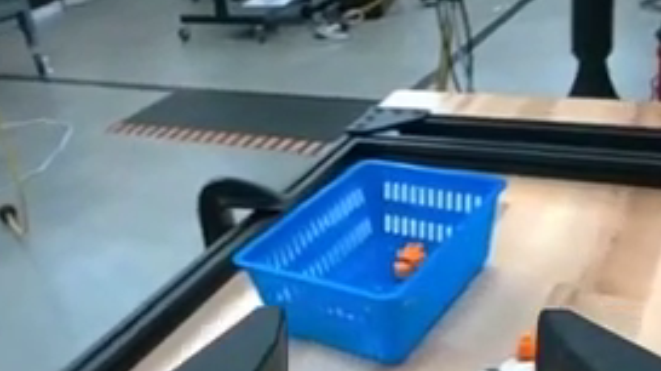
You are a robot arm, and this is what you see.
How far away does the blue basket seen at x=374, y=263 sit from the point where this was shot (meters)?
It's 0.552 m away.
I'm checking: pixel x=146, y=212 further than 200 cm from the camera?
Yes.
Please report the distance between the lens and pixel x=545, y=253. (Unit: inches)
Maybe 20.9 in.
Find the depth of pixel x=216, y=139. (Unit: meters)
Somewhere near 3.160 m.
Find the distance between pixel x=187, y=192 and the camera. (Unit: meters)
Estimated at 2.750 m.
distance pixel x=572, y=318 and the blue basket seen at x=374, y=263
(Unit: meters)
Best guess: 0.453 m.
